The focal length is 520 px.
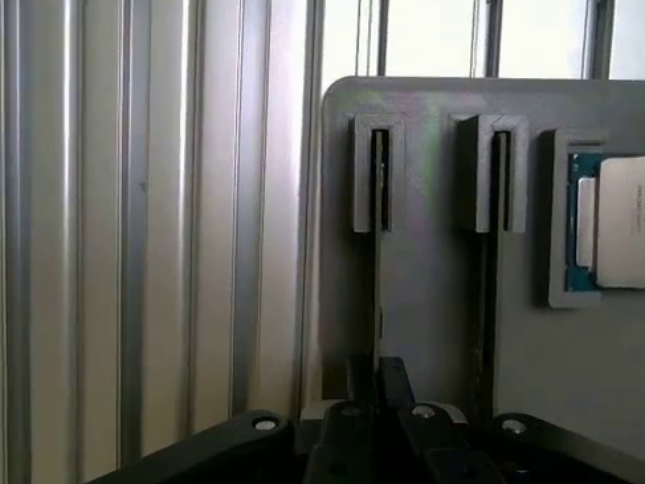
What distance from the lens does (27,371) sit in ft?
0.62

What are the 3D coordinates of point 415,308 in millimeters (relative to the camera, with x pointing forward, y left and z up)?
(178, -32, -22)

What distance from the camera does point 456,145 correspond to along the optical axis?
172 millimetres

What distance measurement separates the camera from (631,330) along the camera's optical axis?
17.9cm

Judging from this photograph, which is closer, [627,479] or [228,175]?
[627,479]

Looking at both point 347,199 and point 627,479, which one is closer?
point 627,479

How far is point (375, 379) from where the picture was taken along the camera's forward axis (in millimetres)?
140

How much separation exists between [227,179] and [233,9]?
57 mm

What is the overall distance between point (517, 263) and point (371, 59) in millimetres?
86

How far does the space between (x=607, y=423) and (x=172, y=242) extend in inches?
6.52

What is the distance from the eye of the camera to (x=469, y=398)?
0.593 feet

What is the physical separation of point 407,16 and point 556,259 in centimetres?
9.5

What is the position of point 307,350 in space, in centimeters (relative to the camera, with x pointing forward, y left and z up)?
(18.6, 0.5, -3.8)

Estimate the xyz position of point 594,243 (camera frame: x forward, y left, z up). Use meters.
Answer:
(0.164, -0.087, 0.000)

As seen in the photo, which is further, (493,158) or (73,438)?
(73,438)

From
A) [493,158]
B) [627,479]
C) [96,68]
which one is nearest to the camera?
[627,479]

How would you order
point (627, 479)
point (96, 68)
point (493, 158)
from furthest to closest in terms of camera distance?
point (96, 68) > point (493, 158) > point (627, 479)

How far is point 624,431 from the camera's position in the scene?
0.18 m

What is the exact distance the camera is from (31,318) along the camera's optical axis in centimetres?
18.4

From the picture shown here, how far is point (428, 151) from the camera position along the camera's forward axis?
172mm

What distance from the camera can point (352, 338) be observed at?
0.18m

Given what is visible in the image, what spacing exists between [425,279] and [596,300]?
55 millimetres

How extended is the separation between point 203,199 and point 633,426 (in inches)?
6.75
